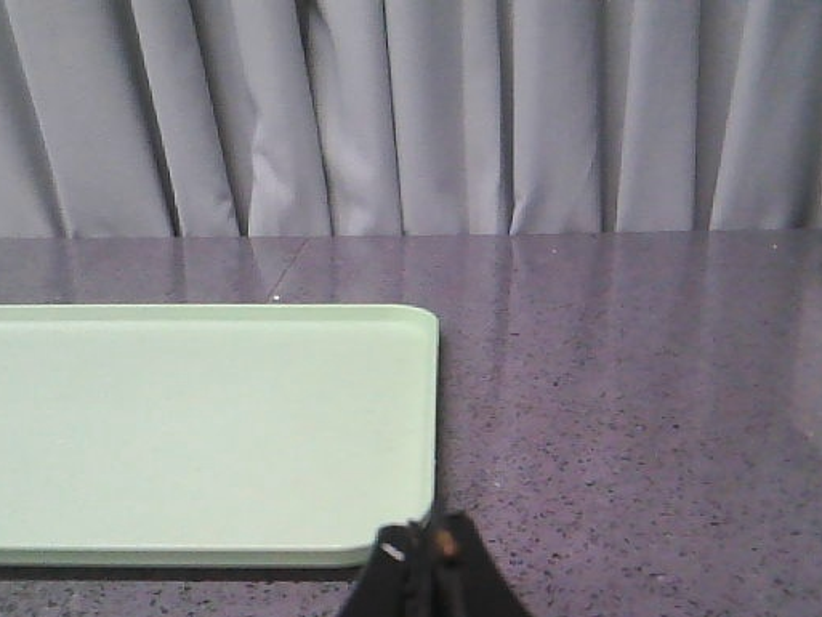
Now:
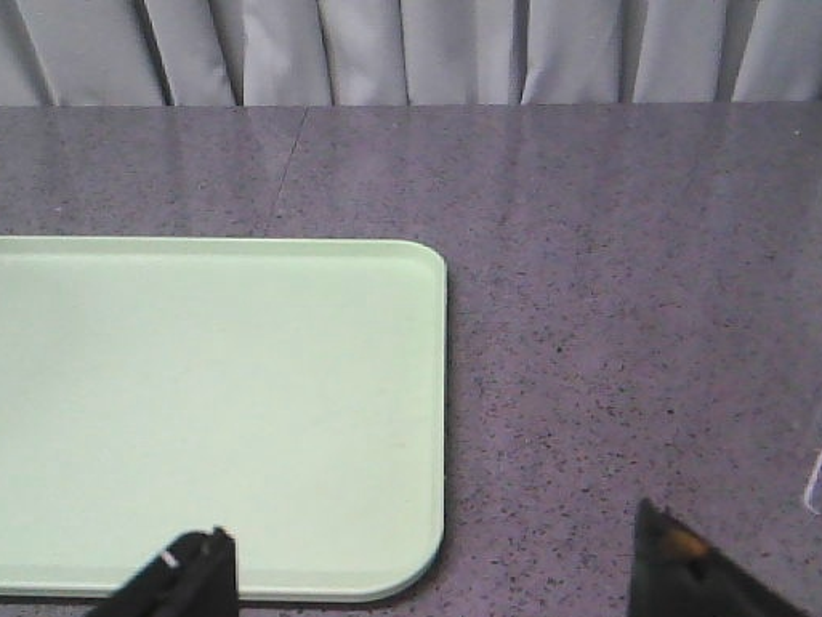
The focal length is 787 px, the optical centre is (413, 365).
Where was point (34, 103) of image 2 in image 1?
[48, 235]
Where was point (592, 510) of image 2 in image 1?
[598, 499]
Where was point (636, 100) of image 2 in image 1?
[619, 229]
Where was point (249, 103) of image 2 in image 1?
[252, 233]
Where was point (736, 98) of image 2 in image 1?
[713, 226]
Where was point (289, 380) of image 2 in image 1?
[273, 404]
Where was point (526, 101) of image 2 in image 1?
[515, 231]
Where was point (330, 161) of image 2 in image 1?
[327, 266]
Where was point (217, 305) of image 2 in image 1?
[204, 354]
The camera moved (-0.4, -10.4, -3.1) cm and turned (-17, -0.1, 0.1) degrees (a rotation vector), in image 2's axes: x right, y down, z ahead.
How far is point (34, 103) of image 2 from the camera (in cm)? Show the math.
Same point in image 1: (48, 235)
Lens distortion: small
Without the rotation = (48, 235) rotated by (17, 0.1, -0.1) degrees = (12, -24)
Disparity in y = -24 - 103 = -127 px
Pixels from centre = -24 - 365 = -389 px
Depth = (focal length * move down - pixels from centre * move ahead) / disparity = (787 * (-10.4) - (-389) * (-3.1)) / (-127) = (-8184.8 - 1205.9) / (-127) = -9390.7 / (-127) = 73.9 cm
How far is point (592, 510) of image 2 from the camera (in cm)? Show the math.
Same point in image 1: (598, 499)
Lens distortion: small
Without the rotation = (598, 499) rotated by (17, 0.1, -0.1) degrees = (598, 263)
Disparity in y = 263 - 510 = -247 px
Pixels from centre = 263 - 365 = -102 px
Depth = (focal length * move down - pixels from centre * move ahead) / disparity = (787 * (-10.4) - (-102) * (-3.1)) / (-247) = (-8184.8 - 316.2) / (-247) = -8501 / (-247) = 34.4 cm
